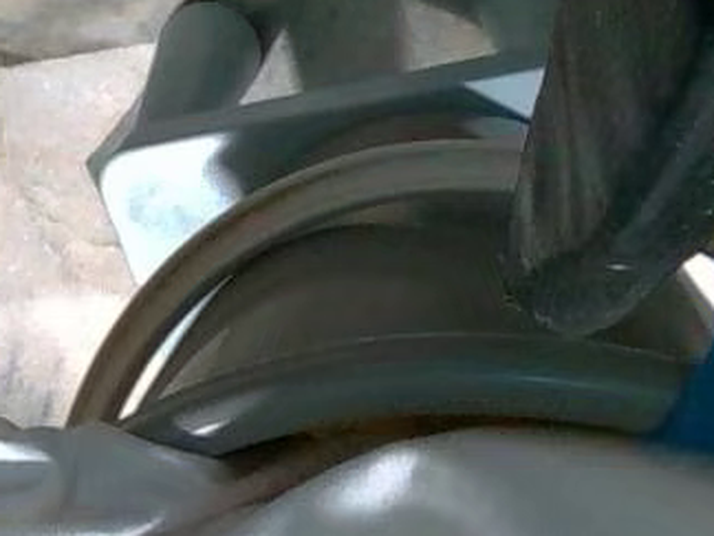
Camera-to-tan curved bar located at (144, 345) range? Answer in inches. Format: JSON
{"value_in": 12.8}
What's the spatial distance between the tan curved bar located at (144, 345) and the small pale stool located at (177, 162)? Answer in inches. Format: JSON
{"value_in": 7.1}
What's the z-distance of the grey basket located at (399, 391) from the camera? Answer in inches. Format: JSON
{"value_in": 7.8}
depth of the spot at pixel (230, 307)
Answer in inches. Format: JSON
{"value_in": 12.0}
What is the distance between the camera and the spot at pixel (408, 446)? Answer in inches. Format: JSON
{"value_in": 7.4}
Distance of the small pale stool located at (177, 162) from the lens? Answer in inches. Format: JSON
{"value_in": 19.0}
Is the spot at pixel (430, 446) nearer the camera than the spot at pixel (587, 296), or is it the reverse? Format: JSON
{"value": "spot at pixel (587, 296)"}
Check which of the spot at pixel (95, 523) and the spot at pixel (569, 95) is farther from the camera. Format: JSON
{"value": "spot at pixel (95, 523)"}
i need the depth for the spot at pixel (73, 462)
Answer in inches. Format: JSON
{"value_in": 7.9}
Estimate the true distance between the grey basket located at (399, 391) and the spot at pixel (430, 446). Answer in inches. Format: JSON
{"value_in": 0.6}
